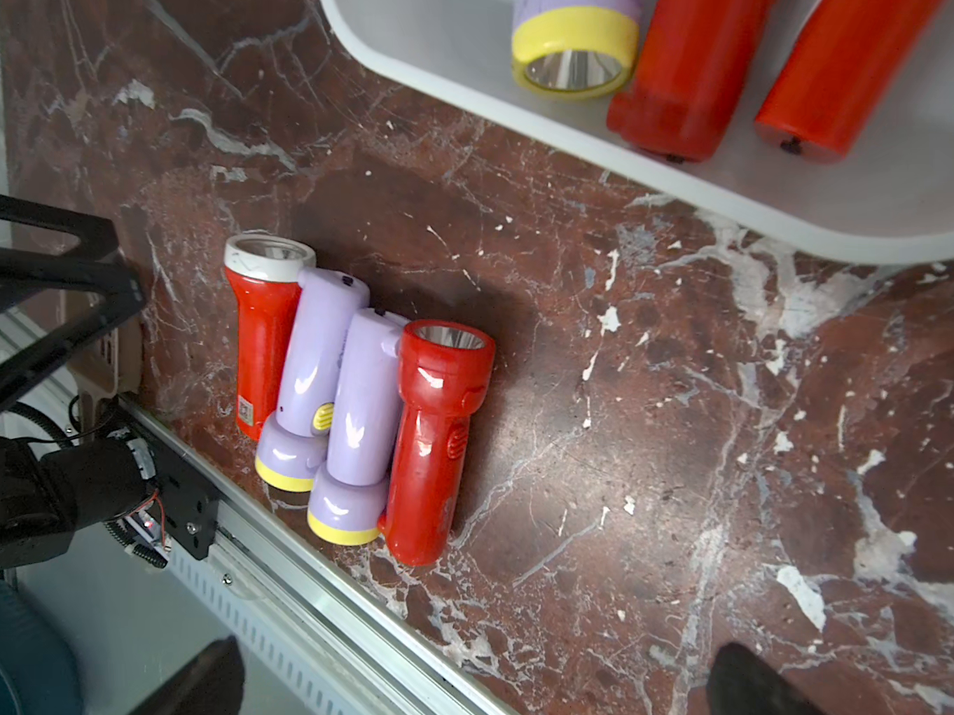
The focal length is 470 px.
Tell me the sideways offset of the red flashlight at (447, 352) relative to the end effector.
Left by 1.2 centimeters

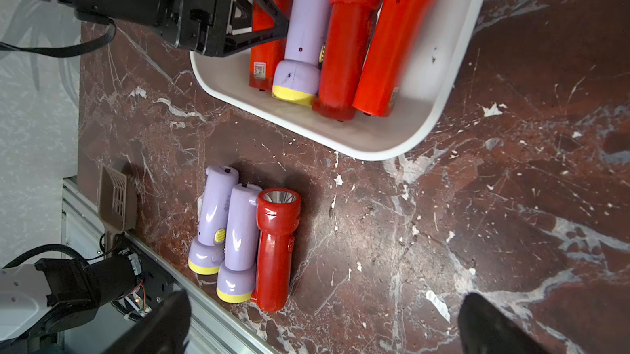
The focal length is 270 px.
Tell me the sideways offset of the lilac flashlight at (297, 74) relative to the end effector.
Left by 2.3 centimeters

